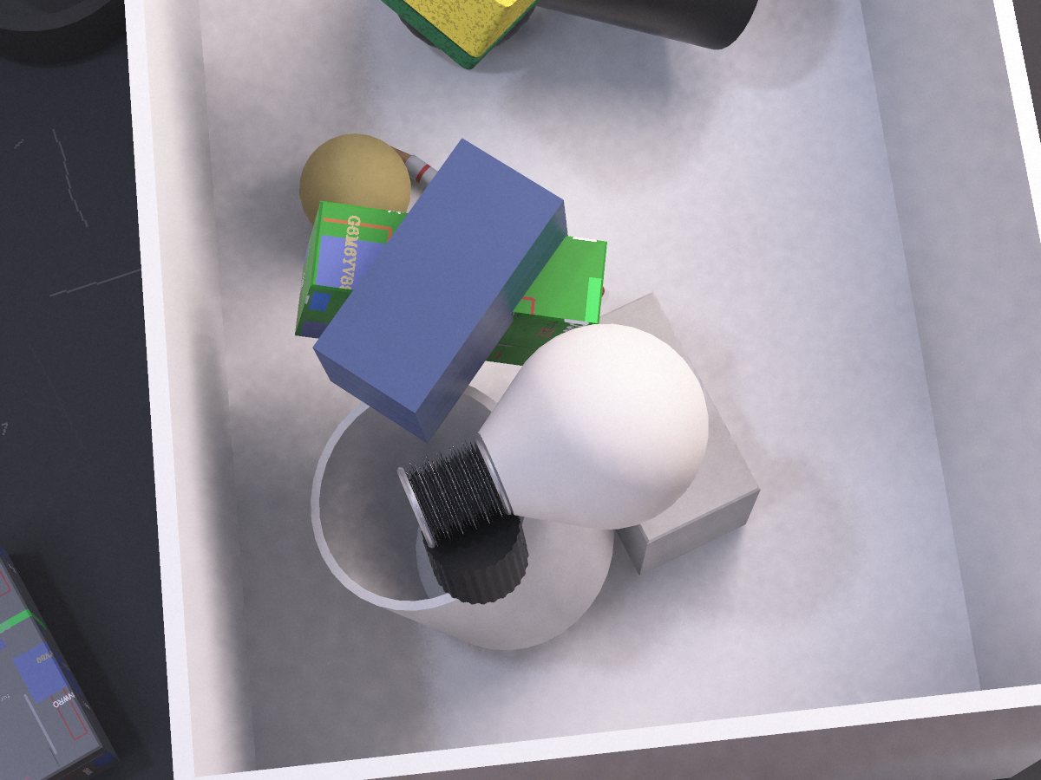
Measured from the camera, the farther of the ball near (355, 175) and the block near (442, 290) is the ball.
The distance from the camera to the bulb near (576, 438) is 23.9 inches.
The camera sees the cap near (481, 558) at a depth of 25.0 inches.
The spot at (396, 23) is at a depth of 32.7 inches.
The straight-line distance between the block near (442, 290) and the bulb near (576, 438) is 2.5 inches.
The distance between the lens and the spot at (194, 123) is 30.2 inches.
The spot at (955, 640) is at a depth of 30.0 inches.
